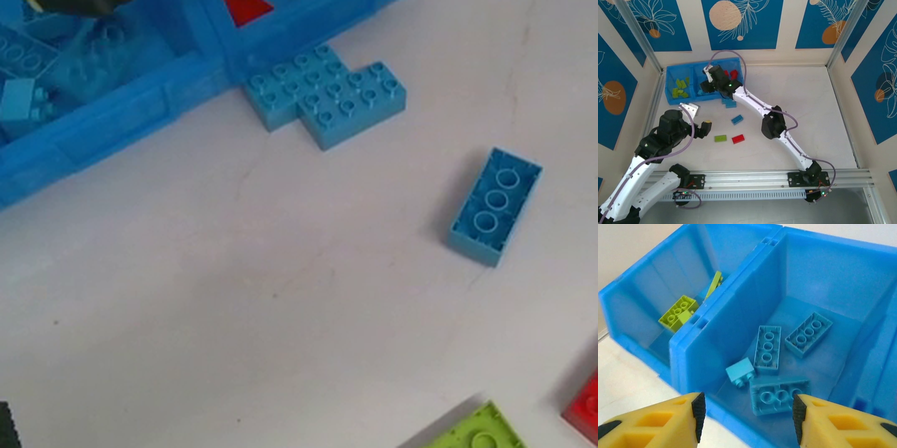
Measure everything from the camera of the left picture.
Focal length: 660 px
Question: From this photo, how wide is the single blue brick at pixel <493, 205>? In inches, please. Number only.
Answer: 1.2

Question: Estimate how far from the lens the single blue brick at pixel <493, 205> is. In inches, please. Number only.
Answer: 15.0

